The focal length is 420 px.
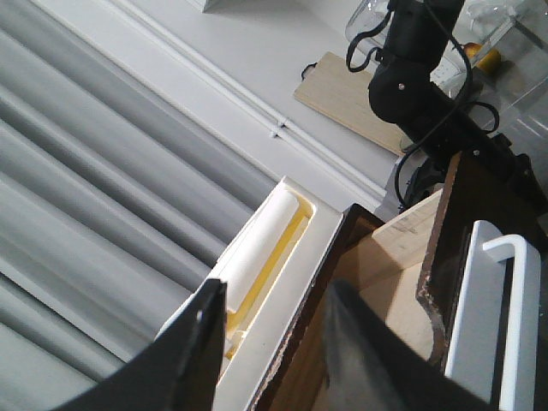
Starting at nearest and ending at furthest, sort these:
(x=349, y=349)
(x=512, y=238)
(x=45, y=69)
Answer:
(x=349, y=349), (x=512, y=238), (x=45, y=69)

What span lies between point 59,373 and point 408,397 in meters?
0.77

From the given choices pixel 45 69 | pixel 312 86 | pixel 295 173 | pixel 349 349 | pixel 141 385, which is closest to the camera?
pixel 141 385

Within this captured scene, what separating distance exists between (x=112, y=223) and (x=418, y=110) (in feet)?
2.20

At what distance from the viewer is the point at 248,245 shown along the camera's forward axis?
0.37 meters

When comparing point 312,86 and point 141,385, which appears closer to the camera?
point 141,385

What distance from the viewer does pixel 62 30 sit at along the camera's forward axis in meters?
1.05

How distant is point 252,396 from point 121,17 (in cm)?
107.4

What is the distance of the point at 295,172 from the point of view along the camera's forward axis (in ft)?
3.69

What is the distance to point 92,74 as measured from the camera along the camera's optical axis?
1.03m

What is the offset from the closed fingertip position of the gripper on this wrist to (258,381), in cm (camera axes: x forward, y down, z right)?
(19.7, 10.9, -1.2)

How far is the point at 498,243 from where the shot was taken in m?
0.26

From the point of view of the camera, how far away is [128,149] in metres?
0.98

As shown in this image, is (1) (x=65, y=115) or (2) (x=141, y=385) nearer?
(2) (x=141, y=385)

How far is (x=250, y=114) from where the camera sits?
3.761 feet

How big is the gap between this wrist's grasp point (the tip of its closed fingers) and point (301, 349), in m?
0.25

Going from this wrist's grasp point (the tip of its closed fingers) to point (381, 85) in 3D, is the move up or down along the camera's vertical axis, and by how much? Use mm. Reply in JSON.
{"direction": "up", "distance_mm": 132}

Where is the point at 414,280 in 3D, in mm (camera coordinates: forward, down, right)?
(397, 86, 132)

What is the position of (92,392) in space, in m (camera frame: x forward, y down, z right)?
(0.064, 0.030, -0.027)

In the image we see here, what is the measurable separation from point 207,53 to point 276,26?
1.048 ft

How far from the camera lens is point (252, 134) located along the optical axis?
44.43 inches

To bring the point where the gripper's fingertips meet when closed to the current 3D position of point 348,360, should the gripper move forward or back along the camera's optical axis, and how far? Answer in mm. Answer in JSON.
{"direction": "back", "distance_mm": 21}

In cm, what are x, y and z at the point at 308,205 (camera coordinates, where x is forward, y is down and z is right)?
(41.2, 1.6, 3.4)

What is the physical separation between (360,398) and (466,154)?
26.9 cm

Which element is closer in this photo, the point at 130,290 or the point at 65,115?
the point at 130,290

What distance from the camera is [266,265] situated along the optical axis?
1.201 ft

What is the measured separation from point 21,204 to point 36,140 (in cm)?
18.1
